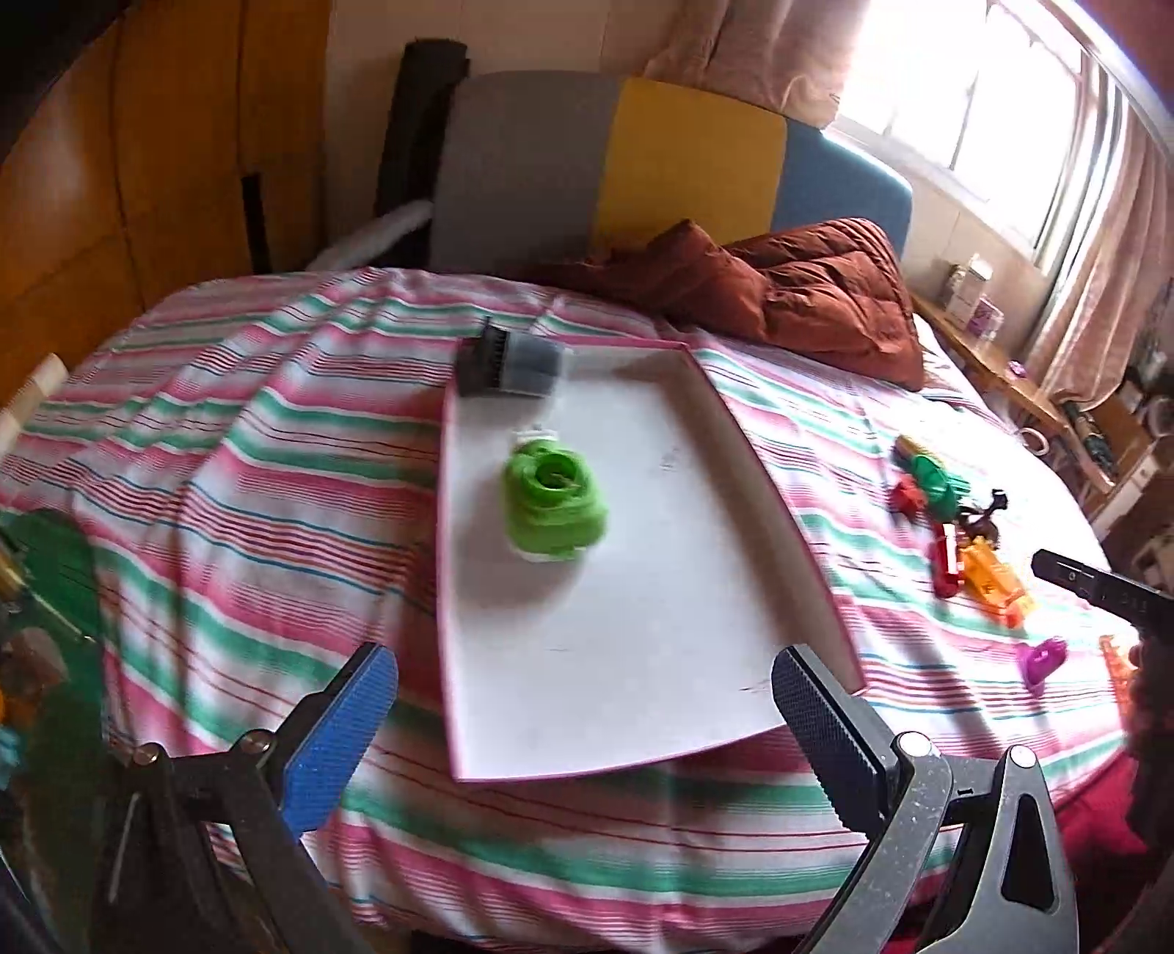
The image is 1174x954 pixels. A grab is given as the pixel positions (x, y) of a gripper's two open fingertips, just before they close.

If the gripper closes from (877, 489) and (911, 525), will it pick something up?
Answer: No

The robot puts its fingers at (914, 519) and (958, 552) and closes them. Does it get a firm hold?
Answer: No

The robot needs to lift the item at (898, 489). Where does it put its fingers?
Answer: [[887, 480], [927, 522]]

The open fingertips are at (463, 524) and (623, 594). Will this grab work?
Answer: No

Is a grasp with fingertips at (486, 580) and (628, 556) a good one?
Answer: No

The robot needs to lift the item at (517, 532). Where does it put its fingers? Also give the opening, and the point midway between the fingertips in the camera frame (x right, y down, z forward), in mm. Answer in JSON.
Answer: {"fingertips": [[481, 516], [608, 505]], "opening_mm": 70, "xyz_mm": [-20, -1, 242]}

